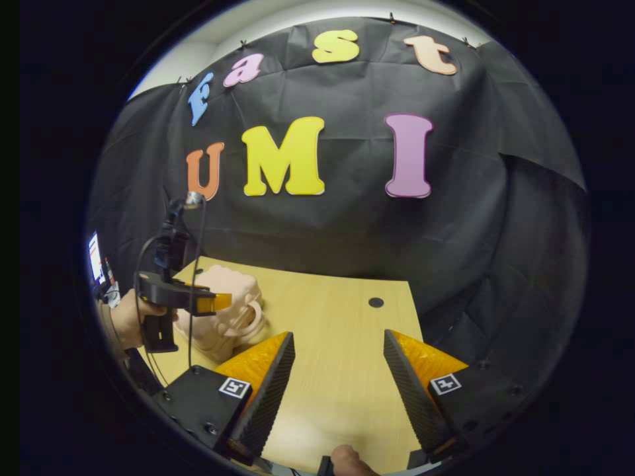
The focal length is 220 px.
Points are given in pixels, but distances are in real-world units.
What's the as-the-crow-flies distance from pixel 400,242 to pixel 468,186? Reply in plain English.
About 34.6 cm, straight-line.
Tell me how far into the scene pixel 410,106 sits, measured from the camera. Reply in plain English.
Approximately 49.1 cm.
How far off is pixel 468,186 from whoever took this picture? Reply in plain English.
I'd estimate 55.5 cm.
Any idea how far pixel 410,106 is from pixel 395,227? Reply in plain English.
Best guess: 48.6 cm.
